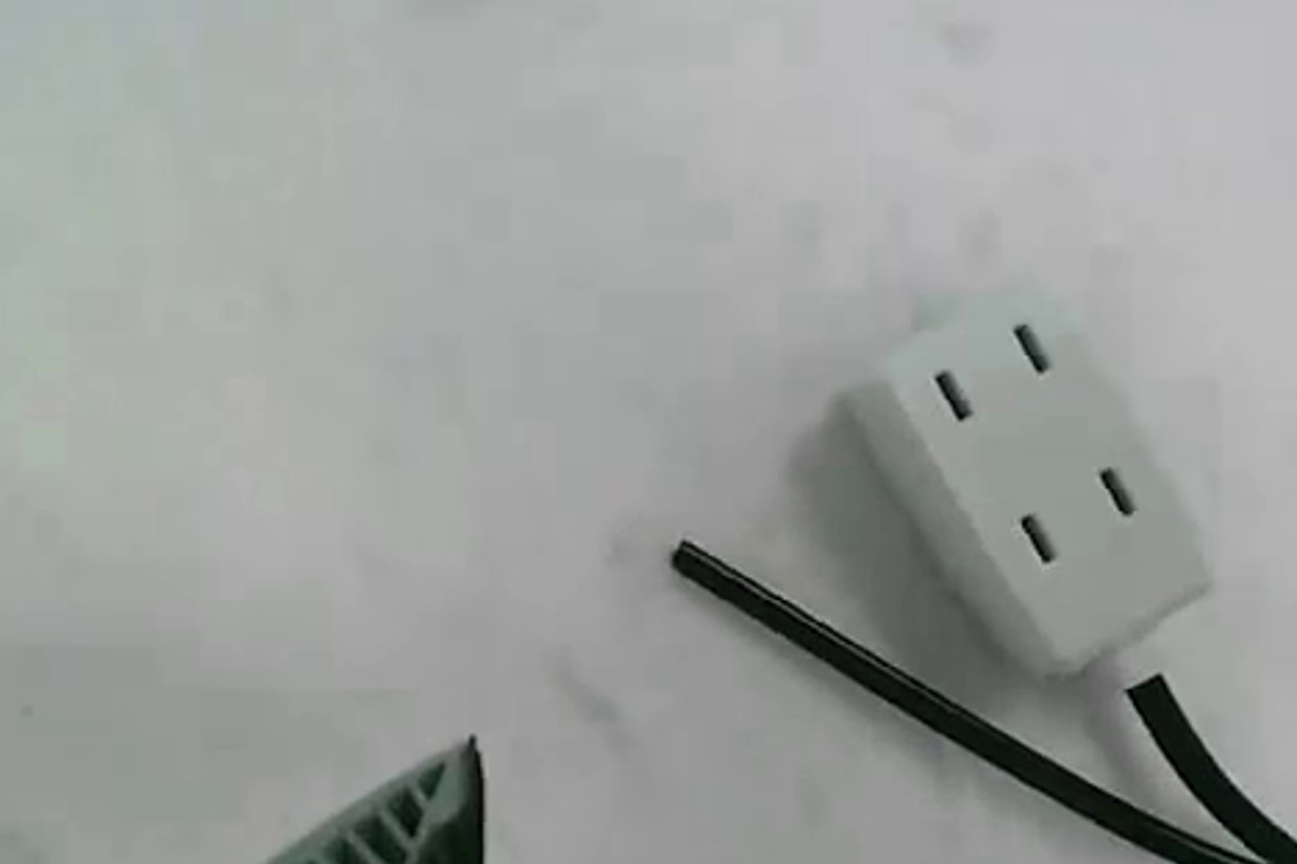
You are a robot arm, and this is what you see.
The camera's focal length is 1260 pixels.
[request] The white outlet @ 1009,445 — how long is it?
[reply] About 4.7 centimetres
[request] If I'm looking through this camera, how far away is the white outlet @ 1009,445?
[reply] About 15.6 centimetres
